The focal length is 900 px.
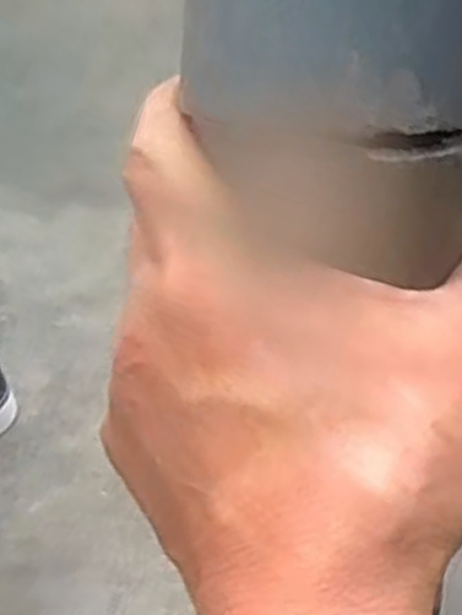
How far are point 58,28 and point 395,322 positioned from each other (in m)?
1.264

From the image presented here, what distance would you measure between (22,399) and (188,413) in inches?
24.72

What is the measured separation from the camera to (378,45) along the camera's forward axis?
0.595ft

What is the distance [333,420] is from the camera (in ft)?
0.610

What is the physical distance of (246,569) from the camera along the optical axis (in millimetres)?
185

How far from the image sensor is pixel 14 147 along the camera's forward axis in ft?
3.633

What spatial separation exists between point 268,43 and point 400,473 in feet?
0.303

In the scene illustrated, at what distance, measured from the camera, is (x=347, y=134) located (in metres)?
0.188

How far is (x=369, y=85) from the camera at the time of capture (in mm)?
184

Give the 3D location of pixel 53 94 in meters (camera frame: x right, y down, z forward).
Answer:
(-0.230, -0.275, 1.182)

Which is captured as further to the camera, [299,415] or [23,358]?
[23,358]

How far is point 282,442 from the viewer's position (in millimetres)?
186

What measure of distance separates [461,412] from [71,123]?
3.325 ft

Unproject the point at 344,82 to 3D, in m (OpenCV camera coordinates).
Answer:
(0.023, -0.045, 0.184)

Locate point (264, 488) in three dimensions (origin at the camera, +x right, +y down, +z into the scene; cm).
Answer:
(0.7, 3.8, 18.5)

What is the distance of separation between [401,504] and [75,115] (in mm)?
1034

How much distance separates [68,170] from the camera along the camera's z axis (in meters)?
1.055

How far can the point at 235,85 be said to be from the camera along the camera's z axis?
19.4 centimetres

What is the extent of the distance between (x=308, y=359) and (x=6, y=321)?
2.345 ft

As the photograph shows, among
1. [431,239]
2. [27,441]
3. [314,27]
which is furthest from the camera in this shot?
[27,441]

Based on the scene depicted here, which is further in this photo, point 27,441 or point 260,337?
point 27,441

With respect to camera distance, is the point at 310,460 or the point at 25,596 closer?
the point at 310,460

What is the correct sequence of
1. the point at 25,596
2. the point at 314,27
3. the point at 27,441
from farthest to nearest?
the point at 27,441
the point at 25,596
the point at 314,27
